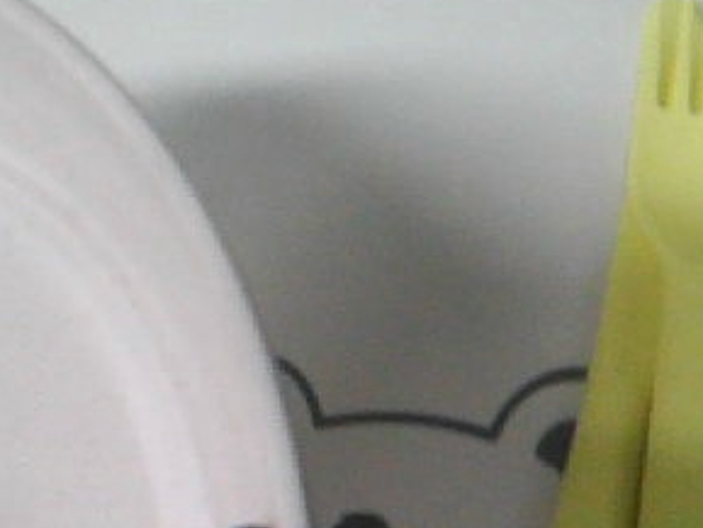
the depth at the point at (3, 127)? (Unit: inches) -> It's about 6.2 in away.
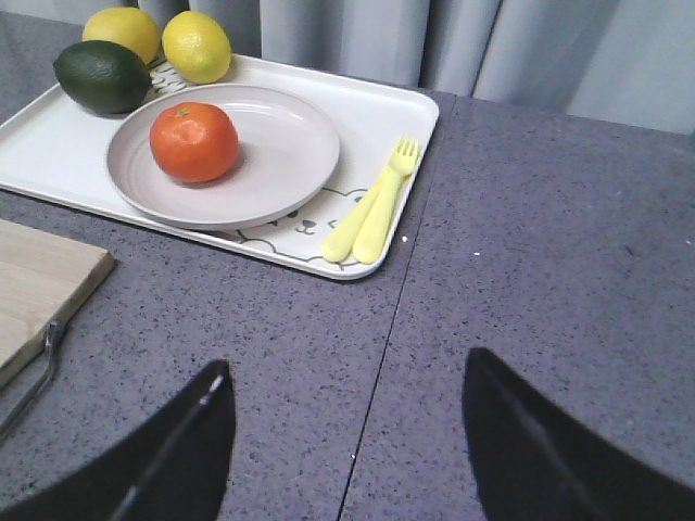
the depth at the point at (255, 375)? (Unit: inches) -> It's about 13.5 in away.
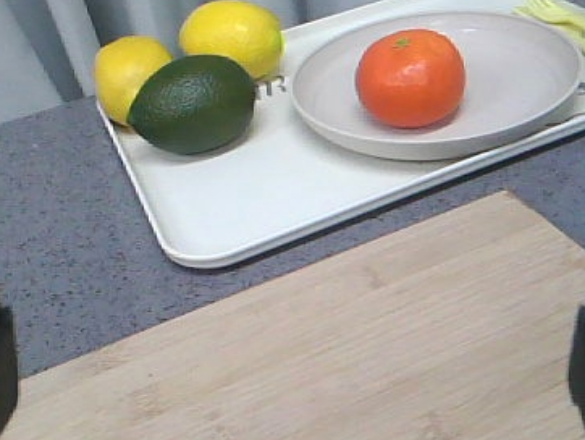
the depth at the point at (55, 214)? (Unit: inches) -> It's about 20.3 in away.
